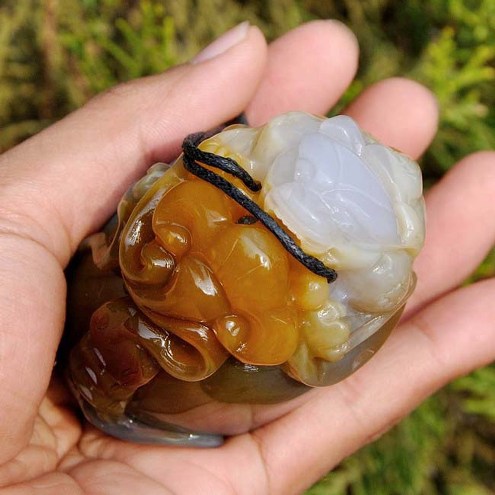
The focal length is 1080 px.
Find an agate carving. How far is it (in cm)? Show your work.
Pixel: (242, 277)
Endpoints: (79, 399), (405, 156)
Apparent size = sqrt((405 - 79)**2 + (399 - 156)**2) = 407 px
True size ~ 6.4 cm
Distance = focal length * true size / apparent size = 1080 * 6.4 / 407 = 17.0 cm
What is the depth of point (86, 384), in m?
0.19
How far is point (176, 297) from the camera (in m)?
0.17
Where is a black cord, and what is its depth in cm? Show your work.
Pixel: (243, 199)
Endpoints: (185, 139), (333, 280)
Apparent size = sqrt((333 - 185)**2 + (280 - 139)**2) = 204 px
True size ~ 3.2 cm
Distance = focal length * true size / apparent size = 1080 * 3.2 / 204 = 16.9 cm
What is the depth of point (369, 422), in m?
0.21
